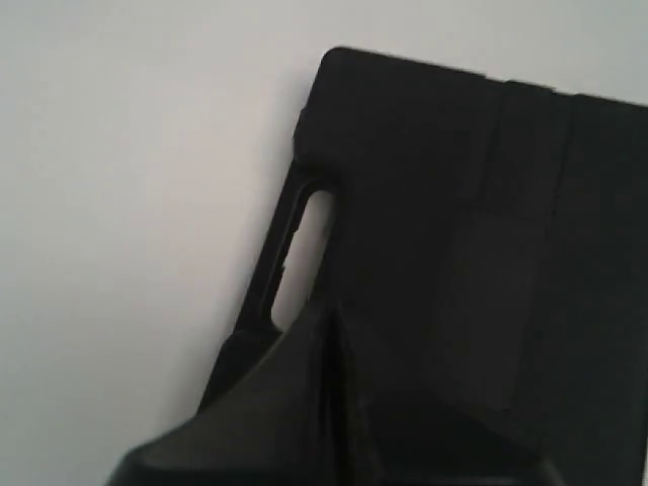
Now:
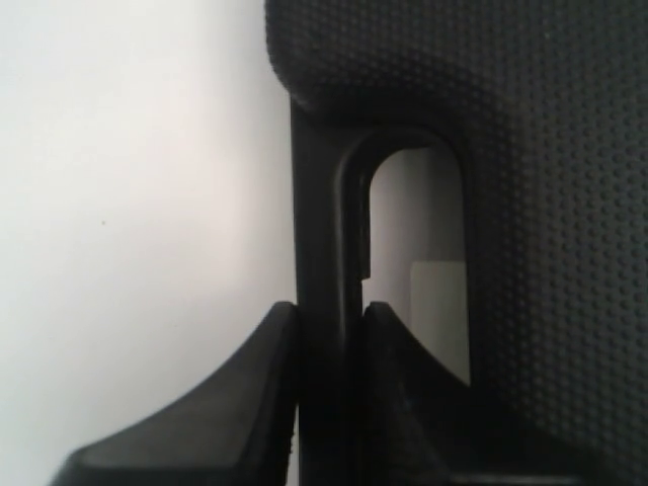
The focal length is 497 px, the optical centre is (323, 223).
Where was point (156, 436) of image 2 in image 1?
on the gripper
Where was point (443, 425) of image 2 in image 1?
on the gripper
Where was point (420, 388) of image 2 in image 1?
on the gripper
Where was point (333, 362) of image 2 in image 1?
on the gripper
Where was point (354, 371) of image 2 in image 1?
on the gripper
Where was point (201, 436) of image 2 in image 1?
on the gripper
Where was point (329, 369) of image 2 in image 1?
on the gripper
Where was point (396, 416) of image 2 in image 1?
on the gripper
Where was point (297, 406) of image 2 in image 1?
on the gripper
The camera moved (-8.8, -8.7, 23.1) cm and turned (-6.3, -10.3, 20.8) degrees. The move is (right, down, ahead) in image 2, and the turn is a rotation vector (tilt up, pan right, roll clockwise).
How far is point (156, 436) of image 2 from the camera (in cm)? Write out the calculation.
Match in image 1: it moves with the camera, so can't triangulate
Depth: about 6.0 cm
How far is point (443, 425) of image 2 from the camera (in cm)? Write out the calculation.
Match in image 1: it moves with the camera, so can't triangulate
Depth: about 6.5 cm
